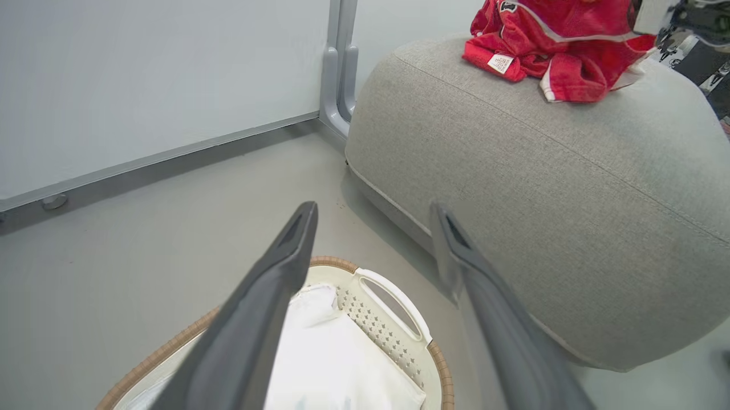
<question>What's the spatial distance between the clothing seen at (564, 34) and the spot at pixel (210, 70) in inches? Answer in JSON.</question>
<answer>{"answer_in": 22.5}</answer>
<question>Estimate the camera's range to the seat seen at (542, 200). Answer in inches. Answer in JSON.</question>
<answer>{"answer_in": 13.1}</answer>
<question>The clothing seen at (564, 34) is it farther from camera than the spot at pixel (105, 254)? Answer in JSON.</question>
<answer>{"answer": false}</answer>
<question>Distance between the spot at pixel (105, 254) and the seat seen at (542, 200) please
Answer in inches. Answer in JSON.</question>
<answer>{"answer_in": 27.0}</answer>
<question>Straight-line distance, the spot at pixel (360, 333) to the spot at pixel (469, 160) in inches? Answer in JSON.</question>
<answer>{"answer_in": 11.4}</answer>
<question>Say the depth of the spot at pixel (402, 151). Answer in inches. Answer in JSON.</question>
<answer>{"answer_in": 17.5}</answer>
<question>Tell me the distance between the camera and the spot at pixel (206, 91). Answer in inches. Answer in JSON.</question>
<answer>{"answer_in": 20.9}</answer>
<question>What depth would a depth sensor at the camera report for the spot at pixel (210, 70) in inches? Answer in JSON.</question>
<answer>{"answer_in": 20.2}</answer>
